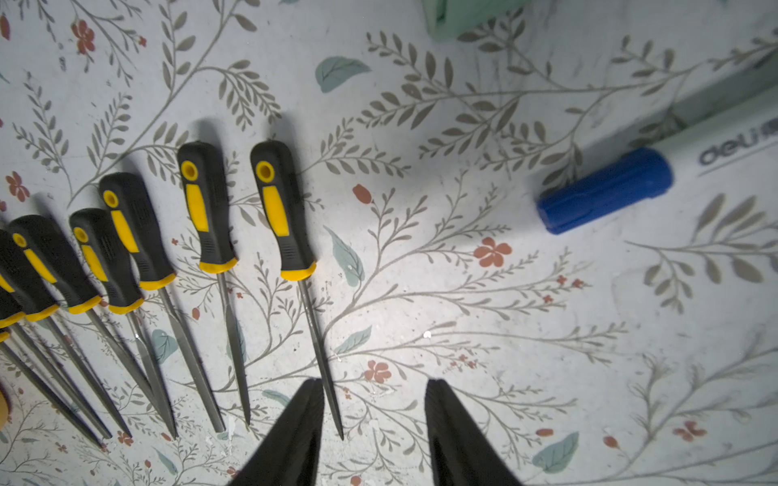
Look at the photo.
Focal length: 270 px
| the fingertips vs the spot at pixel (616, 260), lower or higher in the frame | Lower |
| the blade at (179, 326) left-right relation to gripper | Left |
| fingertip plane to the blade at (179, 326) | 68 mm |
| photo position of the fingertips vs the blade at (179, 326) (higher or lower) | Lower |
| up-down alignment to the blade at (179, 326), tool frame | Down: 37 mm |
